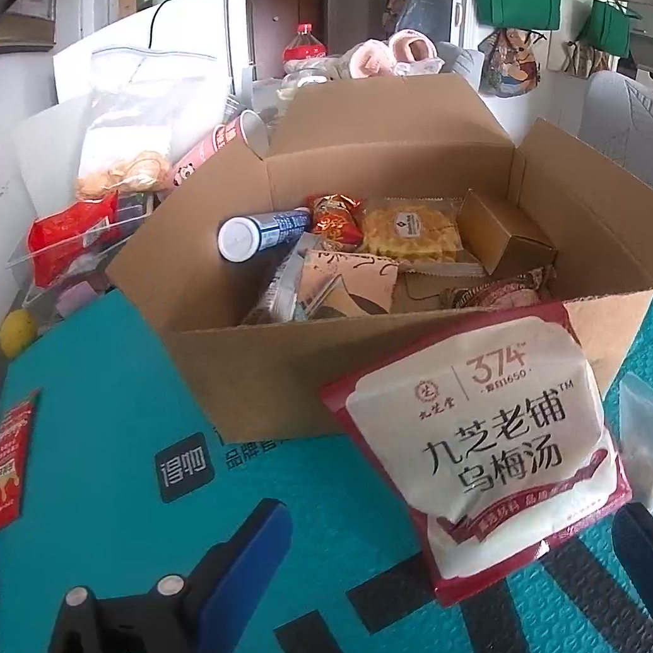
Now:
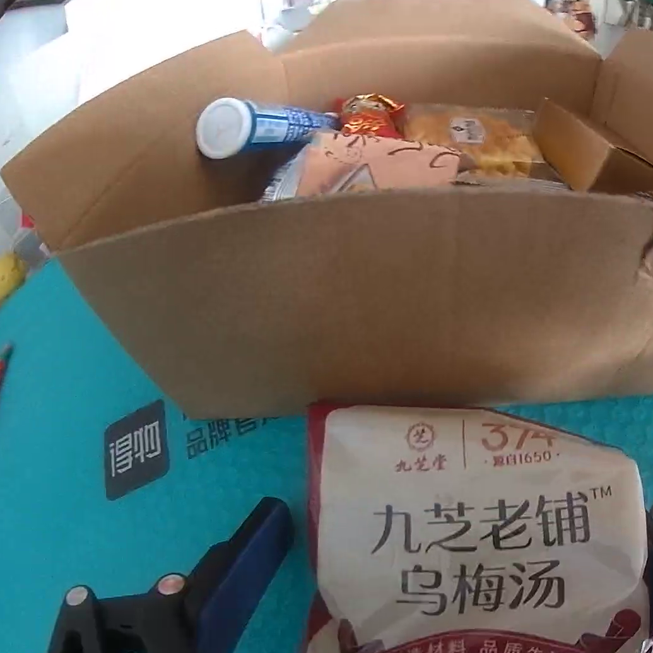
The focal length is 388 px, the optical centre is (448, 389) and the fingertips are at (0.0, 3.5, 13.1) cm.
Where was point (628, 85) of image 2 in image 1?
[533, 171]
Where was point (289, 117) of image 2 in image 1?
[279, 225]
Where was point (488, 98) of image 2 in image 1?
[427, 187]
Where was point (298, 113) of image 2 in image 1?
[284, 219]
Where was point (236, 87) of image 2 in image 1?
[235, 192]
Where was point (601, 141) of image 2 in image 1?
[504, 231]
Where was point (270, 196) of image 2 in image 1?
[273, 291]
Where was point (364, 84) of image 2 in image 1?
[330, 181]
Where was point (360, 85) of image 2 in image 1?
[326, 182]
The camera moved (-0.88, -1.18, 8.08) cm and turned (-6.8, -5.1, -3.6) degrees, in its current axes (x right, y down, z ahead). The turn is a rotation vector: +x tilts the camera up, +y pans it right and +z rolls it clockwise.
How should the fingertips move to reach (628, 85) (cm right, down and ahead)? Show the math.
Same point in image 1: (533, 171)
Lens distortion: too large to triangulate
Estimated depth ≈ 17.6 cm
Right of the camera ≈ 11.9 cm
Down from the camera ≈ -20.1 cm
Offset = (right, down, depth) - fingertips = (11.9, -20.1, 17.6) - (0.0, 3.5, 13.1) = (11.9, -23.6, 4.5) cm
Would the fingertips close on that exact spot? no
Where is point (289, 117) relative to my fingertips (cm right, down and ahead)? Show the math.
Same point in image 1: (279, 225)
Lens distortion: too large to triangulate
Estimated depth ≈ 14.5 cm
Right of the camera ≈ -7.9 cm
Down from the camera ≈ -13.5 cm
Offset = (right, down, depth) - fingertips = (-7.9, -13.5, 14.5) - (0.0, 3.5, 13.1) = (-7.9, -17.0, 1.4) cm
Would the fingertips close on that exact spot? no
